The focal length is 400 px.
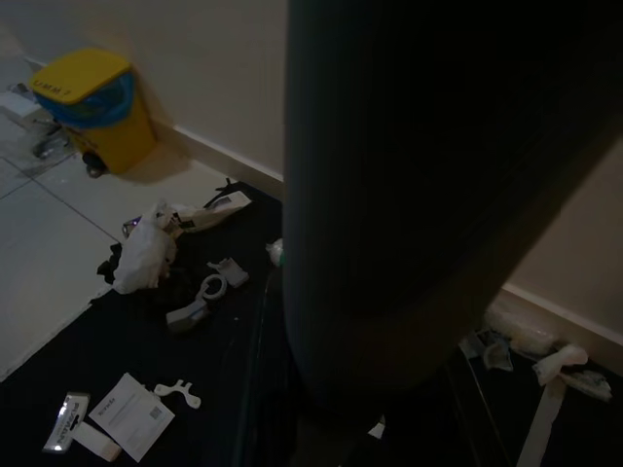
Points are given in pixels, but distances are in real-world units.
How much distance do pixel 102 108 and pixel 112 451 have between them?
637mm

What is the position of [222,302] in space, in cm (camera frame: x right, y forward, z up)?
(-15.6, 66.0, -11.6)

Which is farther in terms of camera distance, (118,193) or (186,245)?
(118,193)

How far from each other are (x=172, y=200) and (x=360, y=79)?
33.32 inches

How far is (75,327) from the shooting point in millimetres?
649

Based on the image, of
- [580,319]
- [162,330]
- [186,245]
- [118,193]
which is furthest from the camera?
[118,193]

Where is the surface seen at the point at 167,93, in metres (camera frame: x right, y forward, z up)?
(-0.307, 0.812, 0.295)

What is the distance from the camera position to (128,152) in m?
0.878

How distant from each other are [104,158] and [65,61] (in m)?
0.220

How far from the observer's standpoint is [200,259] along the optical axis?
2.353ft

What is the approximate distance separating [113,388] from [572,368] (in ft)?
2.209

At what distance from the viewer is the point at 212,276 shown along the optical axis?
682 mm

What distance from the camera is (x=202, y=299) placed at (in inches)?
25.42

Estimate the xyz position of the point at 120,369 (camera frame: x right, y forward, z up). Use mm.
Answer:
(-299, 597, -209)

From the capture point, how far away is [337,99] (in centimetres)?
4.3

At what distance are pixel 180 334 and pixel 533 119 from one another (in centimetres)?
65.7

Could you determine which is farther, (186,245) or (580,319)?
(186,245)

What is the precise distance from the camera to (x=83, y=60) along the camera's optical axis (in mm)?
832

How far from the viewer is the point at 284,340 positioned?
2.64 inches

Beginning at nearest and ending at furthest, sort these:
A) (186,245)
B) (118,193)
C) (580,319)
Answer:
(580,319) < (186,245) < (118,193)

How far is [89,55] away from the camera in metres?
0.841

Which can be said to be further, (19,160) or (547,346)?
(19,160)

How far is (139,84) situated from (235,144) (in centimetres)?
28.0
